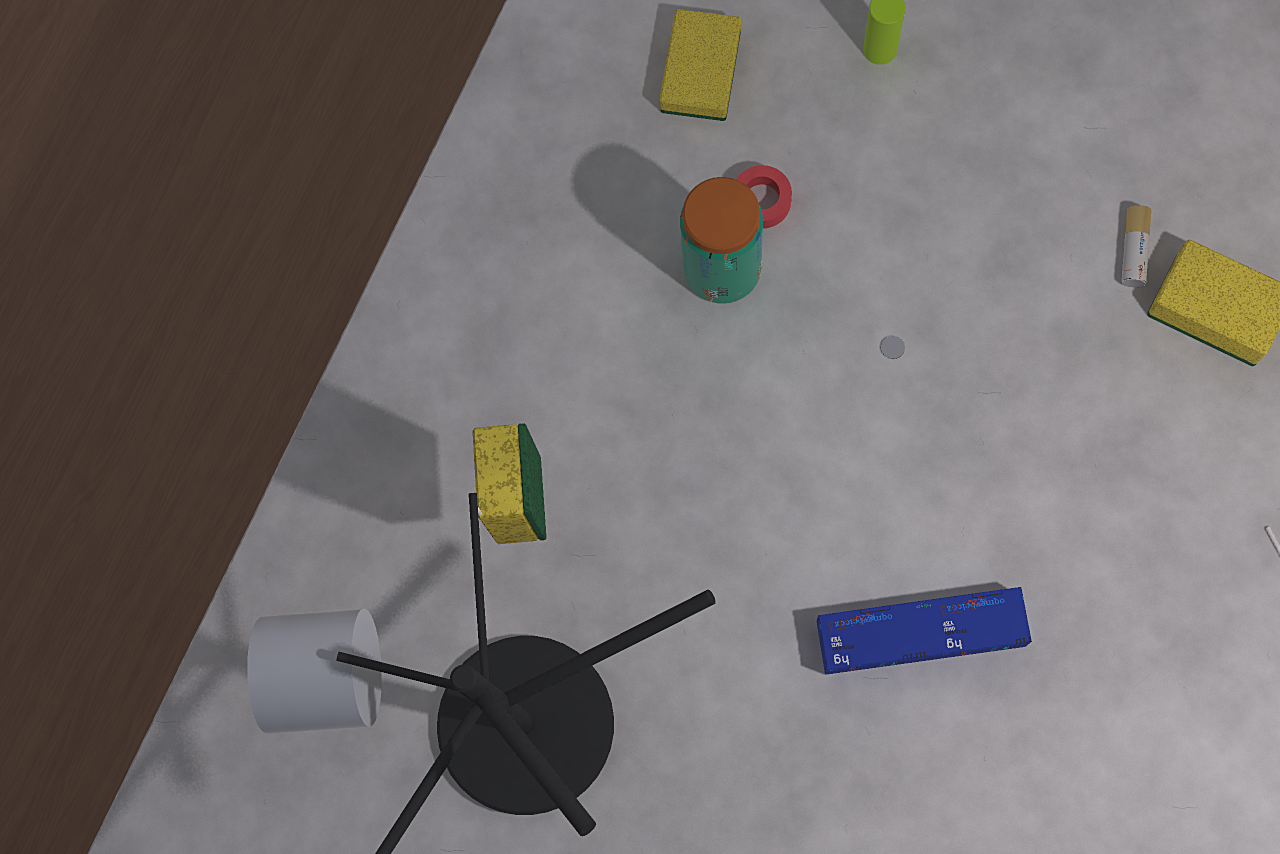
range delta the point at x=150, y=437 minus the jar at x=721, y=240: 0.86 meters
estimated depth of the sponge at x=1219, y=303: 1.49 meters
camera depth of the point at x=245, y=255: 2.35 meters
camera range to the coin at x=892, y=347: 1.53 meters
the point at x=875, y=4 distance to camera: 1.53 meters
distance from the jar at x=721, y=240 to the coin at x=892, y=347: 0.21 meters
